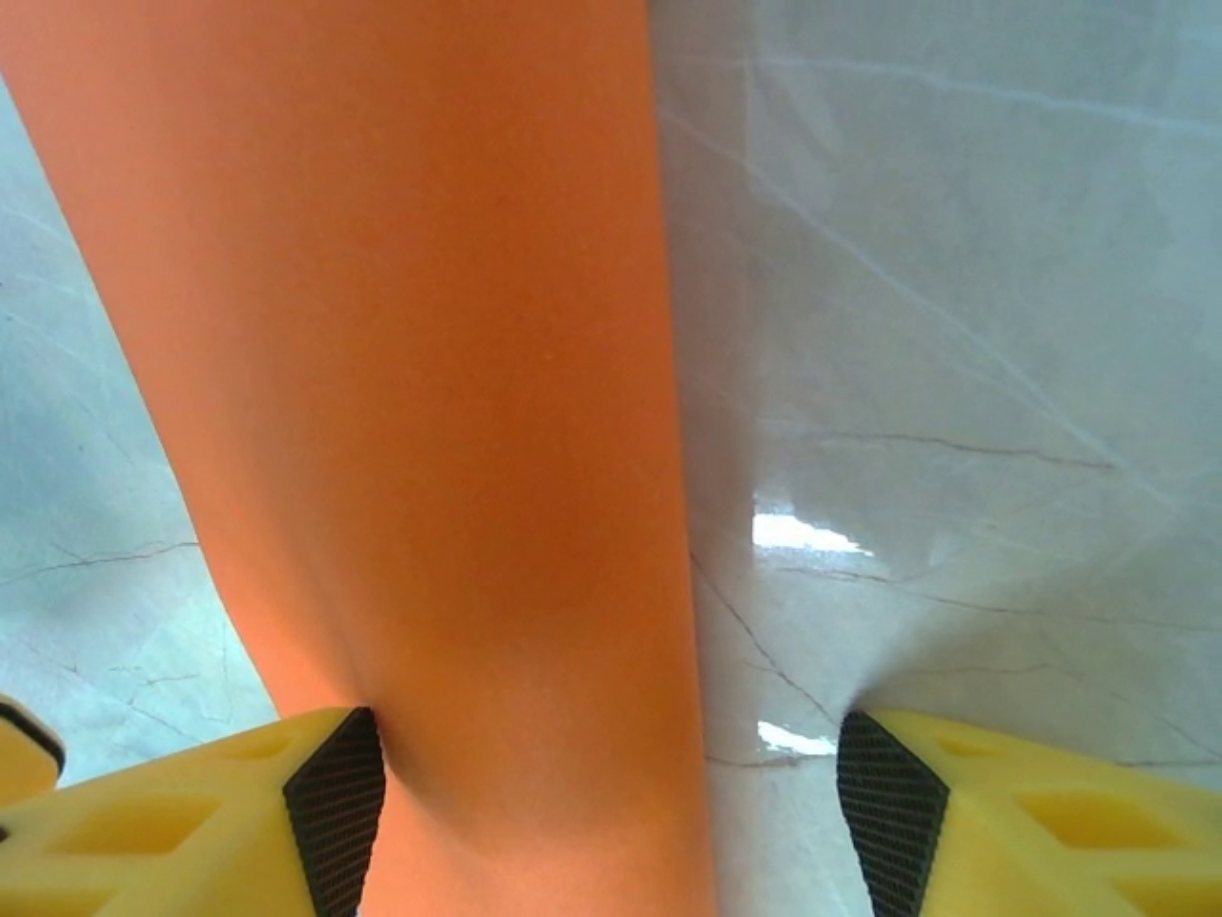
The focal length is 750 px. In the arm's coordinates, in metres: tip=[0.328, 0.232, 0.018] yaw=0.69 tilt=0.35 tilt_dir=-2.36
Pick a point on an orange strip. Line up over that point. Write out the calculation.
Orange strip: at (367, 224)
Spot straight below the gripper: (614, 744)
Error right in the image ≈ -0.023 m
Error up in the image ≈ 0.062 m
Image right, in the arm's axes = (cos(yaw), sin(yaw)) = (cos(0.69), sin(0.69)) = (0.771, 0.637)
Image up, in the arm's axes = (-sin(yaw), cos(yaw)) = (-0.637, 0.771)
Move = error right * image right + error up * image up = -0.023 * (0.771, 0.637) + 0.062 * (-0.637, 0.771) = (-0.057, 0.033) m
Goal = tip + move = (0.328, 0.232) + (-0.057, 0.033) = (0.271, 0.265) m
Distance to move = sqrt((-0.057)^2 + 0.033^2) = 0.066 m
Lined up before moving (within 0.02 m)? 0.066 >= 0.02, so no
